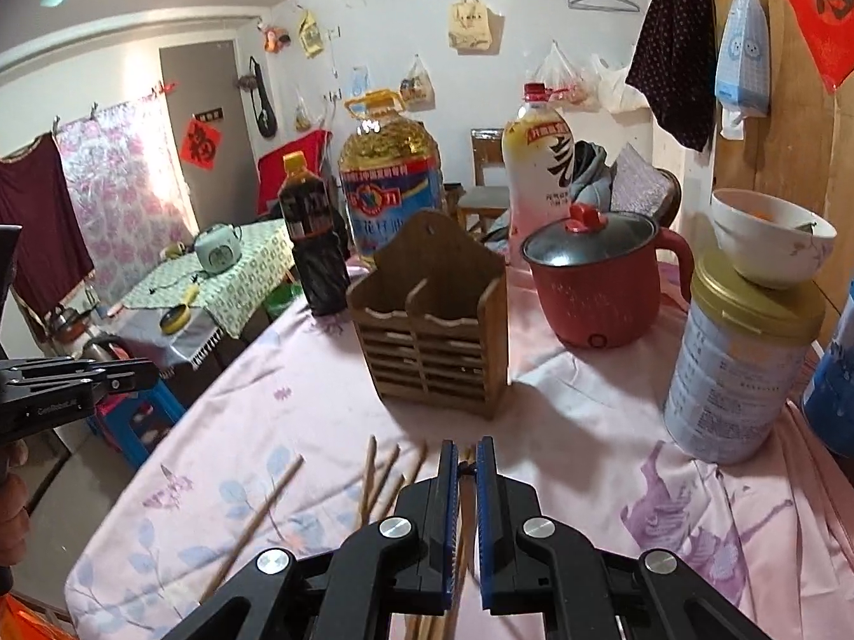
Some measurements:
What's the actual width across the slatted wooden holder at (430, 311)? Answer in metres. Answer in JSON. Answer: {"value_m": 0.155}
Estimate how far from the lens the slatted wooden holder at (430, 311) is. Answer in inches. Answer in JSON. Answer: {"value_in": 15.0}
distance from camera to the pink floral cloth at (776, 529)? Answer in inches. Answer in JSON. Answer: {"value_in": 9.1}
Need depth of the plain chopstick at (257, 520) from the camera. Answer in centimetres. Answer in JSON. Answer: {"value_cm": 31.9}
